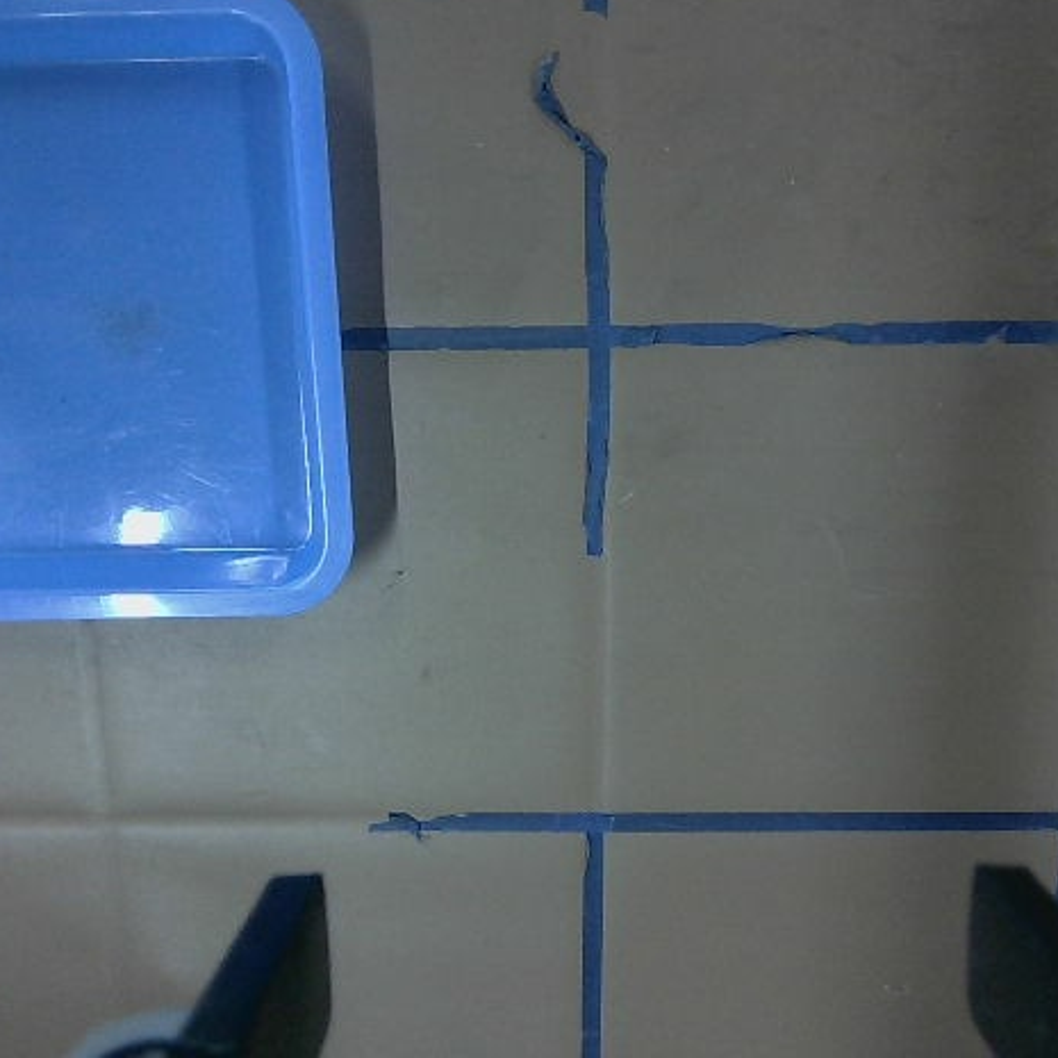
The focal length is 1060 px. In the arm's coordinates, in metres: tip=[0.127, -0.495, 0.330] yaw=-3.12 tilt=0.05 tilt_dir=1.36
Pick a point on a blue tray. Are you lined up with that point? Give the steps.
Blue tray: at (87, 353)
Where the gripper would land: (599, 521)
Error right in the picture ≈ -0.228 m
Error up in the picture ≈ 0.084 m
Picture right, in the arm's axes = (cos(yaw), sin(yaw)) = (cos(-3.12), sin(-3.12)) = (-1.000, -0.022)
Picture up, in the arm's axes = (-sin(yaw), cos(yaw)) = (0.022, -1.000)
Move = error right × picture right + error up × picture up = -0.228 × (-1.000, -0.022) + 0.084 × (0.022, -1.000) = (0.230, -0.079) m
New position = tip + move = (0.127, -0.495) + (0.230, -0.079) = (0.357, -0.574) m
Distance to move = √(0.230² + (-0.079)²) = 0.243 m
Lined up (within 0.02 m)? 0.243 ≥ 0.02, so no
